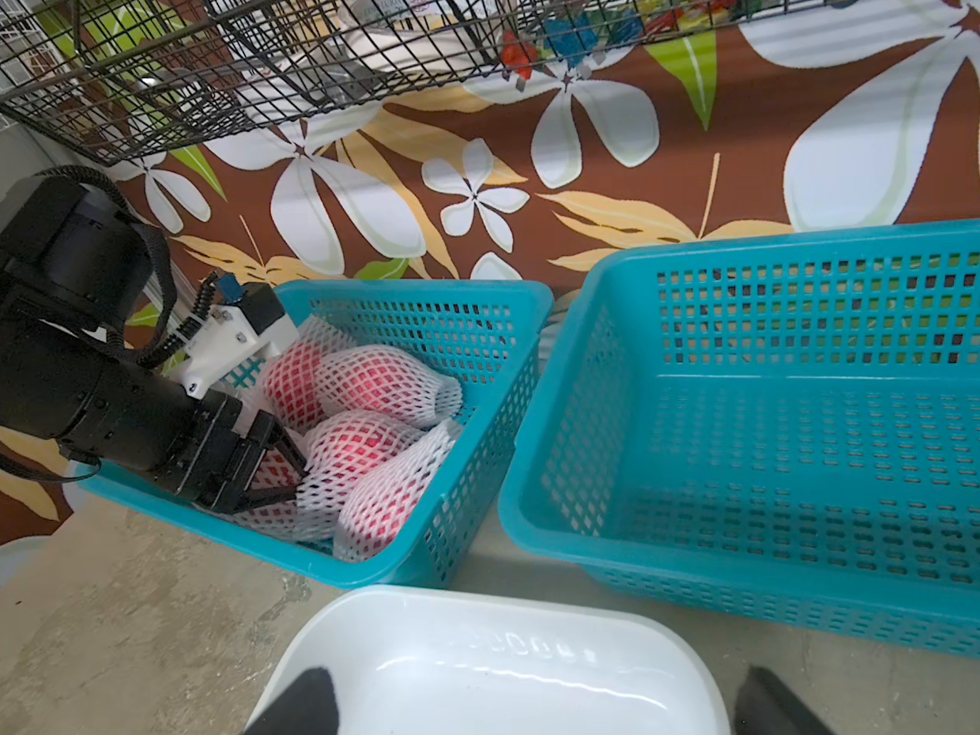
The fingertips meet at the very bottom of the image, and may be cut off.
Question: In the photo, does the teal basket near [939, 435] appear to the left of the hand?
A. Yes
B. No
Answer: B

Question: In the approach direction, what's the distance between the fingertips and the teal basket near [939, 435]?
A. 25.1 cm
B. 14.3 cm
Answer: A

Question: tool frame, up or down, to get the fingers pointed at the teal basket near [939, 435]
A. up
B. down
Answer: B

